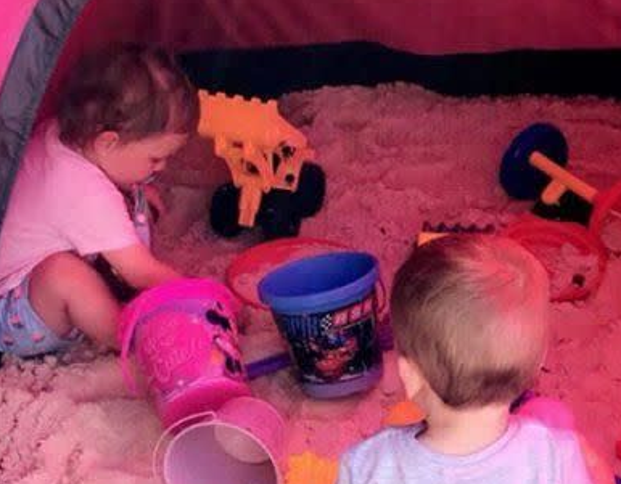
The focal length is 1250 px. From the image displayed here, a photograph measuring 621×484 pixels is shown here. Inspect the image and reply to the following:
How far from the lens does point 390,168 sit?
6.77ft

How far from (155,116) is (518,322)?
779mm

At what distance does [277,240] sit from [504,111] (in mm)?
552

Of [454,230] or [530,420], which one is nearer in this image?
[530,420]

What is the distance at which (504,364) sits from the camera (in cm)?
103

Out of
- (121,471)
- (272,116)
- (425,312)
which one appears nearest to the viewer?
(425,312)

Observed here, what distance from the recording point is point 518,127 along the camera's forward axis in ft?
7.02

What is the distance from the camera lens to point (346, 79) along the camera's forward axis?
2.28m

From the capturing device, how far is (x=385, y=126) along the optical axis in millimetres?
2155

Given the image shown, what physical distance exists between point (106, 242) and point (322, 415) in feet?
1.23

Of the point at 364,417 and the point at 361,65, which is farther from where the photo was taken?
the point at 361,65

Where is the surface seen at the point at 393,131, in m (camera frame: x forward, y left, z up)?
(2.15, -0.14, 0.19)

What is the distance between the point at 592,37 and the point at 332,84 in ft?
1.55

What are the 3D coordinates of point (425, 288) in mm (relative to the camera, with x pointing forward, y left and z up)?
(1033, -96, -39)

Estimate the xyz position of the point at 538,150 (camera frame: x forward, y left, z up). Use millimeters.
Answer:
(1995, -366, 148)

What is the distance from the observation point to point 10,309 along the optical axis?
1718 millimetres

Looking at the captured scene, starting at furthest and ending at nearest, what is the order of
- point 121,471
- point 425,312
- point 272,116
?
point 272,116 → point 121,471 → point 425,312

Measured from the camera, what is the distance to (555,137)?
2.01m

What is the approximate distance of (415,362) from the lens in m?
1.06

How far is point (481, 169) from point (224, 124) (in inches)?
17.9

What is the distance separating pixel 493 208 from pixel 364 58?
0.43 m

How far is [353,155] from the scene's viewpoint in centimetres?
211

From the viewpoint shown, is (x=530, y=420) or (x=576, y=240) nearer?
(x=530, y=420)
